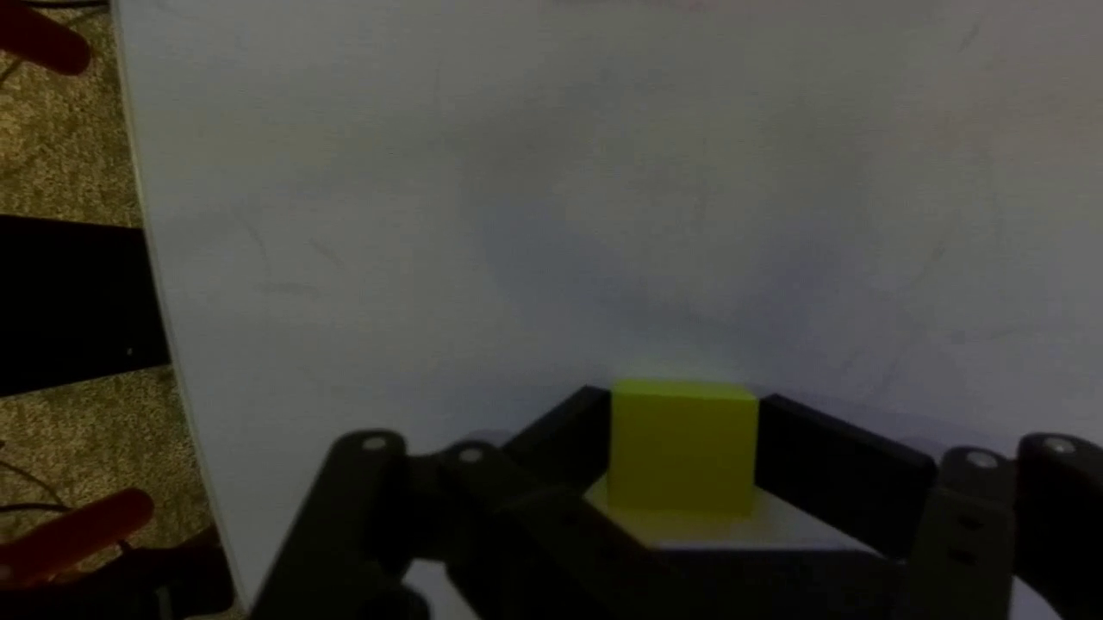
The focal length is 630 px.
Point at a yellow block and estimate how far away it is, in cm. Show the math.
Pixel: (684, 452)
Edges: (609, 448), (756, 455)
Span in pixels = √((756 − 609)² + (455 − 448)²) = 147 px
True span ≈ 3.3 cm
Depth = focal length × true span ÷ span in pixels = 630 × 3.3 ÷ 147 = 14.1 cm
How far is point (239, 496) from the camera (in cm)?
16.3
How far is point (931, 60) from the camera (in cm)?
14.7
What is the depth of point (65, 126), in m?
0.909
